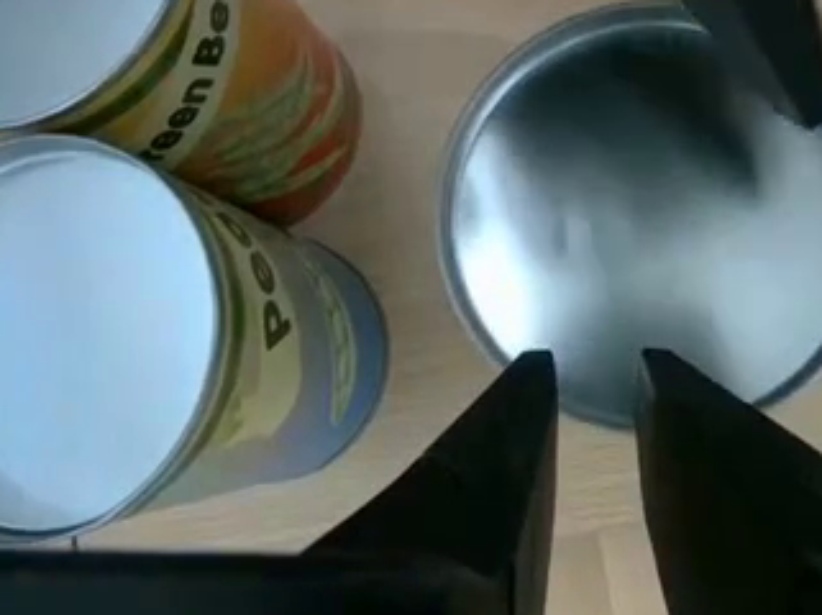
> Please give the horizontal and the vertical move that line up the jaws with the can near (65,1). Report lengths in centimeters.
The alignment correction needed for the can near (65,1) in the tool frame is 9.2 cm left and 4.5 cm up.
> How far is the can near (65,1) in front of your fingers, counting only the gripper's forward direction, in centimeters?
Ignoring sideways offset, the can near (65,1) is ahead of the fingertips along the approach axis by 5.8 cm.
